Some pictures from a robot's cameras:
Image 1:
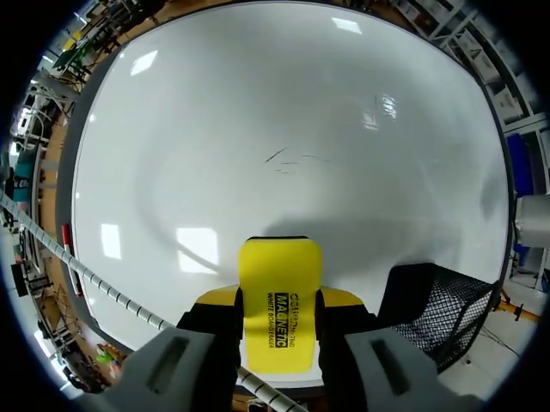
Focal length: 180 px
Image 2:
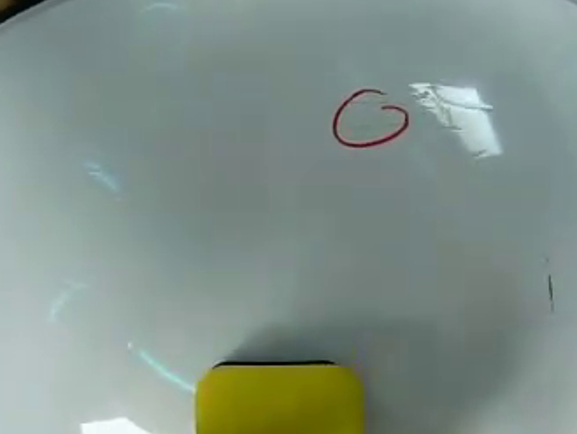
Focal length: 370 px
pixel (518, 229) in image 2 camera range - 0.142 m
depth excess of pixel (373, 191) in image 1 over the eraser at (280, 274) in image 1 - 0.053 m
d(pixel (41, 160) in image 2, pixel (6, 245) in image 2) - 0.043 m
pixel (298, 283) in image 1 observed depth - 0.093 m
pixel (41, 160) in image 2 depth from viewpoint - 0.149 m
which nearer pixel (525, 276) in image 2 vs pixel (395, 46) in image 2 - pixel (525, 276) in image 2
